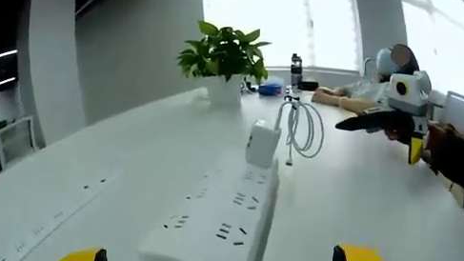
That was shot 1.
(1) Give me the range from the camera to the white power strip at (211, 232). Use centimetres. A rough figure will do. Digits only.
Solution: 15
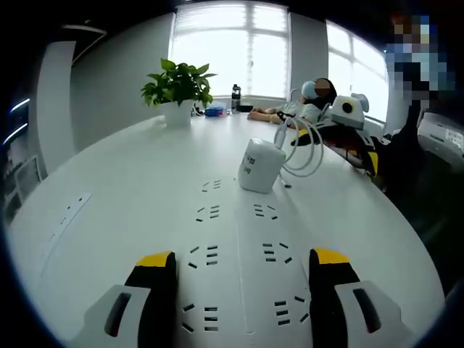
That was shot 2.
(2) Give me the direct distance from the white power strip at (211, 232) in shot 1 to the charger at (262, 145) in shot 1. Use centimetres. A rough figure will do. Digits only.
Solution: 13
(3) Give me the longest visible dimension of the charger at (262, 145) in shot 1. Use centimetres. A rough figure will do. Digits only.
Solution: 5
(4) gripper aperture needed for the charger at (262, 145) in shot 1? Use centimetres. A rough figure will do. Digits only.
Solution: 4
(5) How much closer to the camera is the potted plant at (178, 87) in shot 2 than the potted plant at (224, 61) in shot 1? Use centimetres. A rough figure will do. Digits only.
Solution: 13
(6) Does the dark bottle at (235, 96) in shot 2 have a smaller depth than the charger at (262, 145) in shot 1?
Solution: No
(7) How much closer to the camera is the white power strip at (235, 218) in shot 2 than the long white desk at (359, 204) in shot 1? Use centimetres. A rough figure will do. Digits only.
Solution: 7
